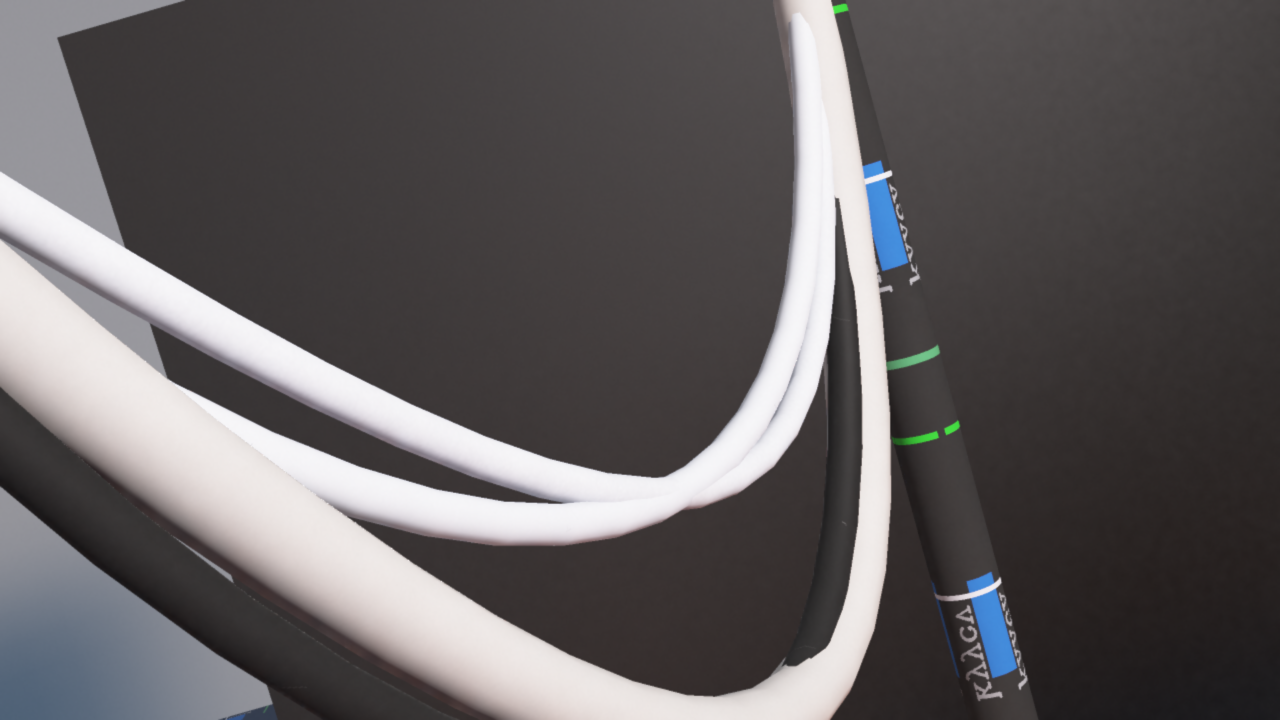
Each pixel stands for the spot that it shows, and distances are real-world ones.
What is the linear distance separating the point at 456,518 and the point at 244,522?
0.044 m

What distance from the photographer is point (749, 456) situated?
323mm

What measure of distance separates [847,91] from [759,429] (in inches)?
4.00

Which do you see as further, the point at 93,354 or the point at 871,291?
the point at 871,291

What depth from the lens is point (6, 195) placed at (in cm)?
17.8

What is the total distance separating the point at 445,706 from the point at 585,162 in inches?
10.63

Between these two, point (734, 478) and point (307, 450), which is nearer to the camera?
point (307, 450)

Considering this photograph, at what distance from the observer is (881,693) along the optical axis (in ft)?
2.847

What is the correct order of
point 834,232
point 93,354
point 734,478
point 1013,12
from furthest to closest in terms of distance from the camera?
point 1013,12 > point 834,232 > point 734,478 > point 93,354

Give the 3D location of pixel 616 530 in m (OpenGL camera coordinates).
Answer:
(-0.004, -0.026, -0.274)

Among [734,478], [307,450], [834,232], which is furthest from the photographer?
[834,232]

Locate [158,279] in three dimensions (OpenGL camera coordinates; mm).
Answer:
(-52, 9, -195)

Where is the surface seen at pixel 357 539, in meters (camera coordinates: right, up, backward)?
(-0.033, -0.021, -0.211)

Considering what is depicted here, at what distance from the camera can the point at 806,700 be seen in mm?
313

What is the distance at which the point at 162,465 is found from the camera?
187 millimetres

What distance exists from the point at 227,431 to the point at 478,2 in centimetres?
65.2

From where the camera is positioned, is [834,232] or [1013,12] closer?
[834,232]

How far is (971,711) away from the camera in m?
0.420

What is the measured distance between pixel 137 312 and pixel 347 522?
35mm

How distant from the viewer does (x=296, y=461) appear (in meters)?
0.209

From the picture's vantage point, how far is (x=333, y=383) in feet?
0.717

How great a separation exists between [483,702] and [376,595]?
29 millimetres

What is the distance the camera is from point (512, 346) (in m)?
0.843
